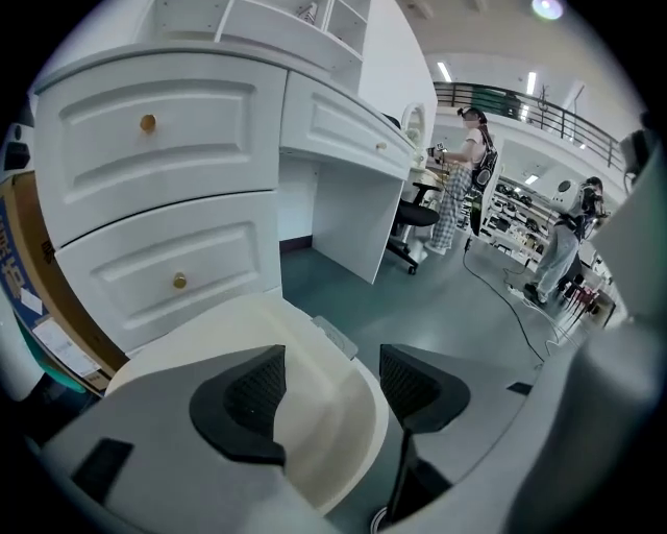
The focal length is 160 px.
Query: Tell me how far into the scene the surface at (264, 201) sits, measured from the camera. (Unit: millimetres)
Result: I'd estimate 266 mm.
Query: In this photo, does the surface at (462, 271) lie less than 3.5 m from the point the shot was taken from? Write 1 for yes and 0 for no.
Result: 1
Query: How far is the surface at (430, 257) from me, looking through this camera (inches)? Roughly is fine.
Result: 62 in or so.
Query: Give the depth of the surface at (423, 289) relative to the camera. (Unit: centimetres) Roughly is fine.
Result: Close to 105 cm.
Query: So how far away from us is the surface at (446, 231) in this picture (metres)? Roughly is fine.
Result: The camera is 1.60 m from the surface at (446, 231).
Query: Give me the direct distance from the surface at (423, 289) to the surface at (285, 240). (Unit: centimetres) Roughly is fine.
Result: Just about 110 cm.
